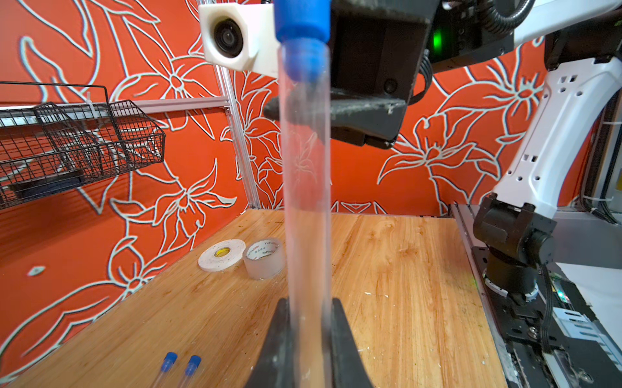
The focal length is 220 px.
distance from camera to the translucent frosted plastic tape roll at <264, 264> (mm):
484
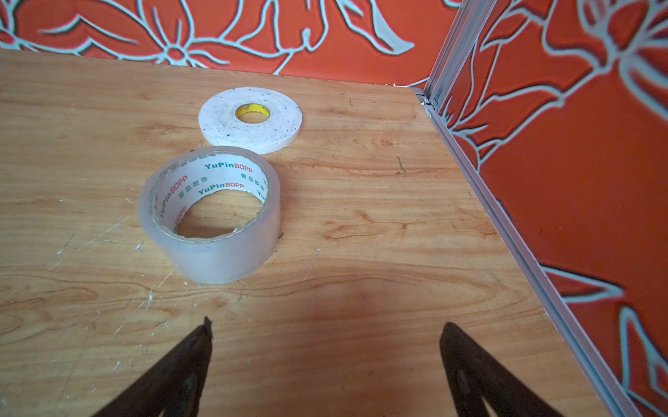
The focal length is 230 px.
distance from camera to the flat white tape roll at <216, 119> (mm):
287
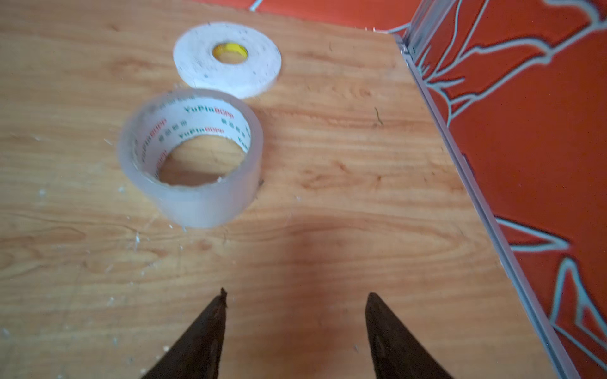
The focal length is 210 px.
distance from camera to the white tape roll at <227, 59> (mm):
263
